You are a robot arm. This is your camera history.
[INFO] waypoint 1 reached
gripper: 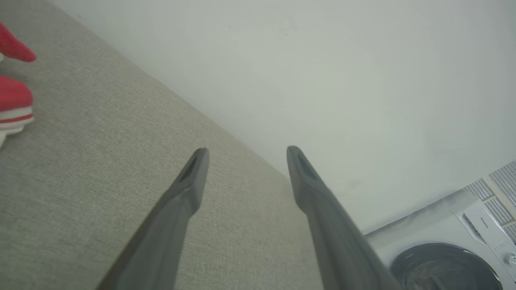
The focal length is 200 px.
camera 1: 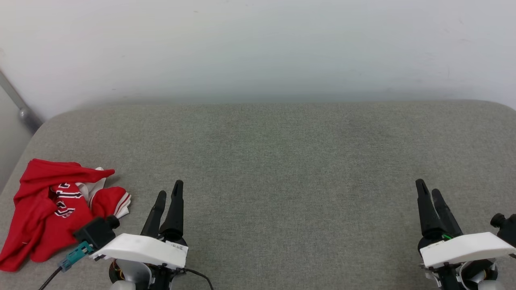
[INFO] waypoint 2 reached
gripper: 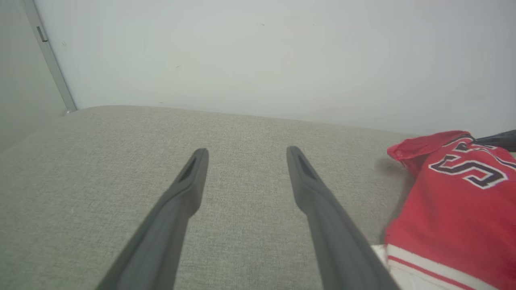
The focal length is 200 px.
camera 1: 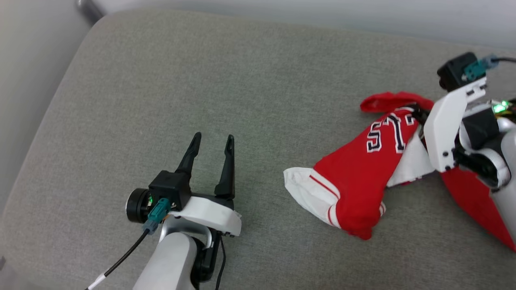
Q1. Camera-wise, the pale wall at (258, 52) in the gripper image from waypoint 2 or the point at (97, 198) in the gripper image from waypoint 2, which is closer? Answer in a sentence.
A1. The point at (97, 198) in the gripper image from waypoint 2 is nearer.

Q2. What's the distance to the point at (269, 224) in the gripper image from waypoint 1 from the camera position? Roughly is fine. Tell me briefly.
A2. Roughly 14 in from the viewpoint.

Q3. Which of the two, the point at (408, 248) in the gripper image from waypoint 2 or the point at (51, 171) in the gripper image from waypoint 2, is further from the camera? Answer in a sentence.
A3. The point at (51, 171) in the gripper image from waypoint 2 lies farther out.

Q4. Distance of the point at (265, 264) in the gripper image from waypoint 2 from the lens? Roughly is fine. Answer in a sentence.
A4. I'd say 7 in.

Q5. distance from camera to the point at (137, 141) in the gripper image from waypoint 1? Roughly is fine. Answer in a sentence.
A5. It's about 10 in away.

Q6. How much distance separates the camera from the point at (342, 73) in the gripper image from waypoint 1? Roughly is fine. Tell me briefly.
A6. Close to 24 in.

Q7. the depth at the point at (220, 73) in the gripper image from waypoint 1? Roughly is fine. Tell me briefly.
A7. Somewhere near 22 in.

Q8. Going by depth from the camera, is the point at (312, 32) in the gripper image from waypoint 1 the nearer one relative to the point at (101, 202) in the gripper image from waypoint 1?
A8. no

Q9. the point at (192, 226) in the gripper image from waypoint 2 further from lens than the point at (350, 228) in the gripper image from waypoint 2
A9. yes

